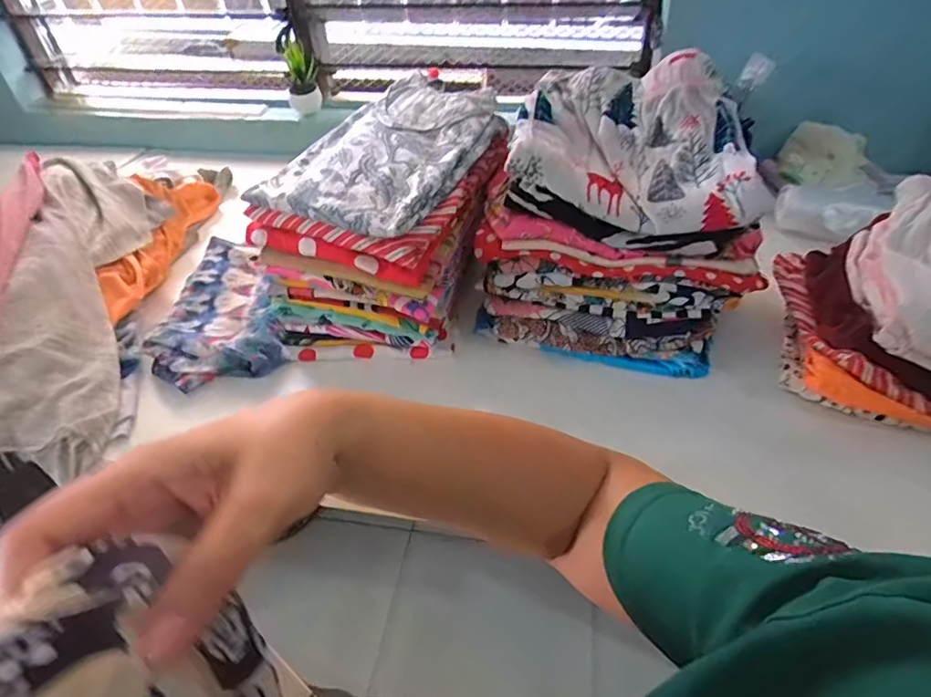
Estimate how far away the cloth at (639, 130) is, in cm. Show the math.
Edge pixels: (504, 166), (757, 166)
Actual span ≈ 23.8 cm
Span in pixels = 757 - 504 = 253 px
Focal length ≈ 520 px
Depth = focal length · actual span / span in pixels = 520 · 23.8 / 253 = 48.9 cm
